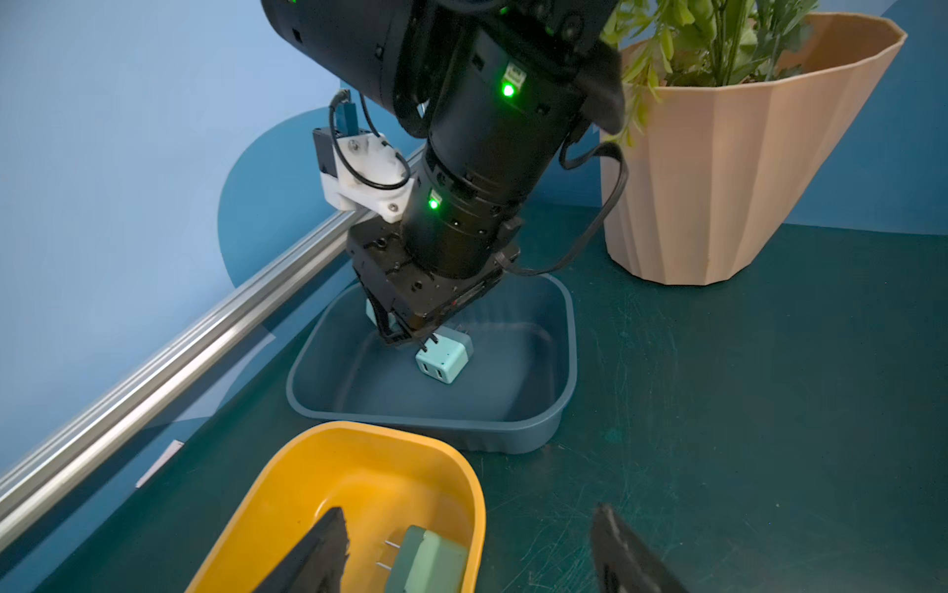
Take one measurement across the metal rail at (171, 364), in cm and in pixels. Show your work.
Actual span ≈ 4.3 cm
Endpoints: (159, 351), (189, 385)
Apparent span = √((189 - 159)² + (385 - 351)²) = 45 px
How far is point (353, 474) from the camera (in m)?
0.258
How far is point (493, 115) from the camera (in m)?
0.117
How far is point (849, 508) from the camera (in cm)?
20.5
